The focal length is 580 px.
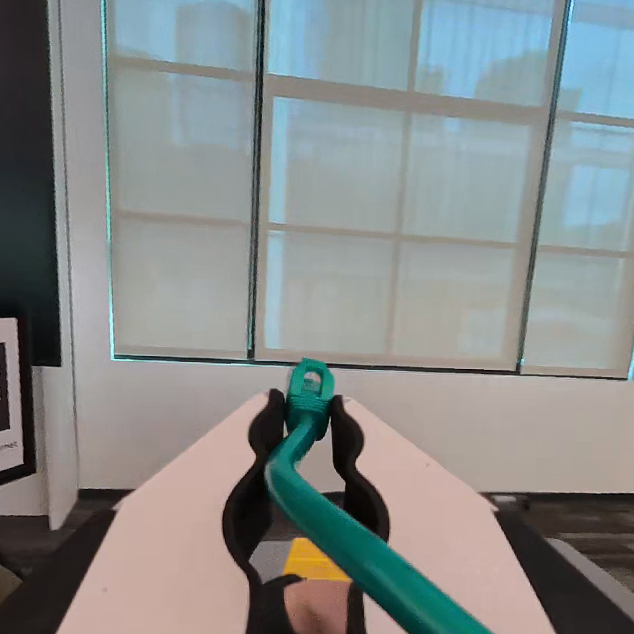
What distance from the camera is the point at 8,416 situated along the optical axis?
984mm

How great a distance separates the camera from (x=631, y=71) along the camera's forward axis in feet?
11.225

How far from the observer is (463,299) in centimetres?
332.4

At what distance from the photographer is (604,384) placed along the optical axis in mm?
3382

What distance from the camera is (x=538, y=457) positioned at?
130.92 inches

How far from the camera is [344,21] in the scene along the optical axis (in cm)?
319.2

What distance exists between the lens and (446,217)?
3304mm

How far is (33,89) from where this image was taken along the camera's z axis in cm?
150.5

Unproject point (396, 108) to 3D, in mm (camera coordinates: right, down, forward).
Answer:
(403, -985, 3251)

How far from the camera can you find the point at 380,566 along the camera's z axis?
73 millimetres
